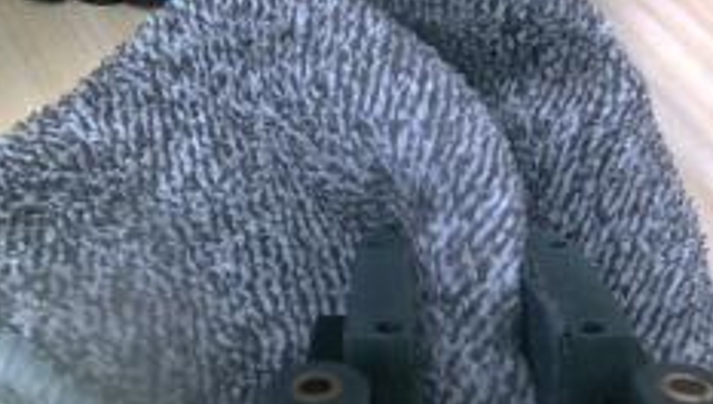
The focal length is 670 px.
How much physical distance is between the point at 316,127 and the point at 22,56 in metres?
0.113

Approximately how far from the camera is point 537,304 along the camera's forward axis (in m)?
0.072

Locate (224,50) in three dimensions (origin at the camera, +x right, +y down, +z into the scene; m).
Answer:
(-0.018, -0.021, 0.096)

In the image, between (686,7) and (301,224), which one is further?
(686,7)

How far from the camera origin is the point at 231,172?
91mm

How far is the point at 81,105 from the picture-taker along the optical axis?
0.096m

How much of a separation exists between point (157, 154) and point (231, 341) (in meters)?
0.028

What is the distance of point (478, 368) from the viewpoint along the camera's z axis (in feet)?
0.235

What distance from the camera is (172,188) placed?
9.1 centimetres

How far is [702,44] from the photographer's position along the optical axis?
13.5 centimetres

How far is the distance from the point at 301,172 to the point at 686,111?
0.084 metres

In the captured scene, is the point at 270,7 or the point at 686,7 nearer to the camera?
the point at 270,7

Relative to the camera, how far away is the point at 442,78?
0.286ft

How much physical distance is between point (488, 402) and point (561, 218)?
2.9 cm

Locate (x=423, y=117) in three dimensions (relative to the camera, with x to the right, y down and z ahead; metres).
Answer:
(0.009, -0.011, 0.084)

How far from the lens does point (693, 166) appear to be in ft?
0.406

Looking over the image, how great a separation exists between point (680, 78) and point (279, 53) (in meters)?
0.086

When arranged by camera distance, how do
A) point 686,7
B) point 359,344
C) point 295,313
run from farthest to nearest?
1. point 686,7
2. point 295,313
3. point 359,344

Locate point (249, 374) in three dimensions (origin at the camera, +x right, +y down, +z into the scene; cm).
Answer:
(-1.3, 2.2, 8.3)

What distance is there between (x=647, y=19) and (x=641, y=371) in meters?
0.101

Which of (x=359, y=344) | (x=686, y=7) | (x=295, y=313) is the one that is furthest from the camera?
(x=686, y=7)

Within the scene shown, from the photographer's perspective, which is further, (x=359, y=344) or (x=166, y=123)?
(x=166, y=123)

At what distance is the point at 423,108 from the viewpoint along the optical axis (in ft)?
0.278
